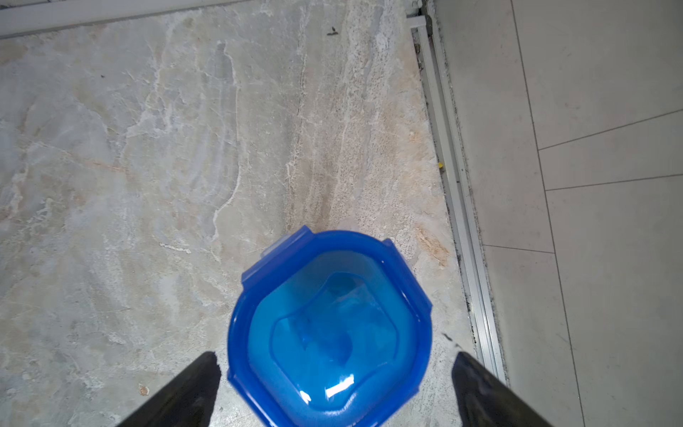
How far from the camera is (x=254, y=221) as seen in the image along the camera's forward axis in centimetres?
23.3

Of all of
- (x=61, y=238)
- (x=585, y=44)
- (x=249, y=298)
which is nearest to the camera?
(x=249, y=298)

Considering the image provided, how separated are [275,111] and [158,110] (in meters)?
0.103

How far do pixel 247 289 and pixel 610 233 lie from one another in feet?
0.912

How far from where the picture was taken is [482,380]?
7.4cm

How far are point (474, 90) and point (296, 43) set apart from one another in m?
0.208

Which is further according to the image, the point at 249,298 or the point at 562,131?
the point at 562,131

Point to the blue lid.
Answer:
[329, 325]

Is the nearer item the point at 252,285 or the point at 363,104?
the point at 252,285

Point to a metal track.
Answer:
[454,177]

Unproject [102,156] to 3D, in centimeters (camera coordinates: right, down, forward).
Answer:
(-19.8, -6.1, 21.0)

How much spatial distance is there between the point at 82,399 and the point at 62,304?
8.3cm

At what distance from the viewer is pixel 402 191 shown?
0.256 meters

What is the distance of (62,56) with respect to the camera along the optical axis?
0.202 metres

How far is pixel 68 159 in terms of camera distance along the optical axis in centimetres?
20.6

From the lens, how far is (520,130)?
0.793 ft

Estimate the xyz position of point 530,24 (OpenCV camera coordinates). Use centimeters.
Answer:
(17.7, -16.9, 21.2)

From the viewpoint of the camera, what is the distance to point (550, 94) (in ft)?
0.690

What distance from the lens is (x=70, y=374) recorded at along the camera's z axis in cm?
21.2
